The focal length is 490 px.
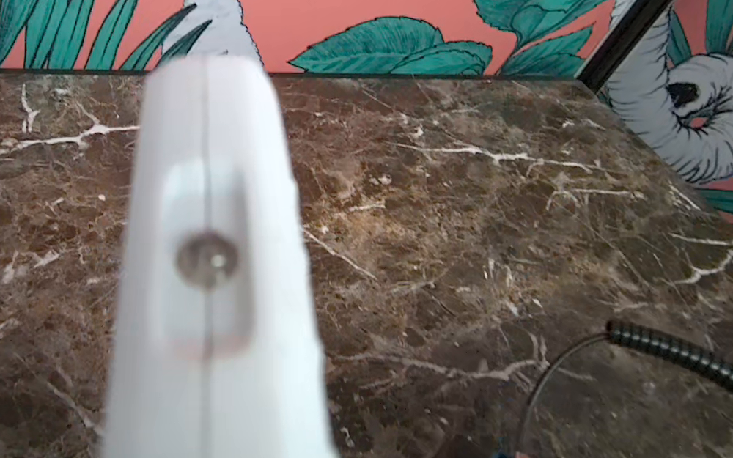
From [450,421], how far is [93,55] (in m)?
0.50

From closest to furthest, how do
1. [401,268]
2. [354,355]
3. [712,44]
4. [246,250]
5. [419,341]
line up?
1. [246,250]
2. [354,355]
3. [419,341]
4. [401,268]
5. [712,44]

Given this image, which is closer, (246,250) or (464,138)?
(246,250)

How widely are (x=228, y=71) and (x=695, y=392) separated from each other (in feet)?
1.88

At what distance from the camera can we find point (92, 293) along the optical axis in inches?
13.93

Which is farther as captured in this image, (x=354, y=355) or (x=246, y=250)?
(x=354, y=355)

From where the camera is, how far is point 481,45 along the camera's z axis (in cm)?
77.9

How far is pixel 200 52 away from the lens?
1.867 ft

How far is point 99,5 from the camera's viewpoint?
0.47 meters

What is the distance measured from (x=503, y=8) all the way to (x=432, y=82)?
0.483ft

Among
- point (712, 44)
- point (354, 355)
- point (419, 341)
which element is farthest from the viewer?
point (712, 44)

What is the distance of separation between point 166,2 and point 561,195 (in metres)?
0.51

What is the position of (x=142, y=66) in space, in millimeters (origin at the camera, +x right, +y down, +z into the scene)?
(-272, -186, 545)

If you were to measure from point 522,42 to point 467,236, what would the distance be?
40.2 centimetres

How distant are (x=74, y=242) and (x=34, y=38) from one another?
0.26m

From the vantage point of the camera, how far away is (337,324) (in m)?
0.43

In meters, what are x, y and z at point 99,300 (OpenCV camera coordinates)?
(-0.204, 0.053, 0.354)

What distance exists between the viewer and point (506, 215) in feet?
1.97

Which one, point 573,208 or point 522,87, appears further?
point 522,87

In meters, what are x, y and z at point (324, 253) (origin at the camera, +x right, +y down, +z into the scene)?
(-0.042, 0.019, 0.468)

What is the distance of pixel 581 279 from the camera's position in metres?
0.58

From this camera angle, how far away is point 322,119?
0.59 metres

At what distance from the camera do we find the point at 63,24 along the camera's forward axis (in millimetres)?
461
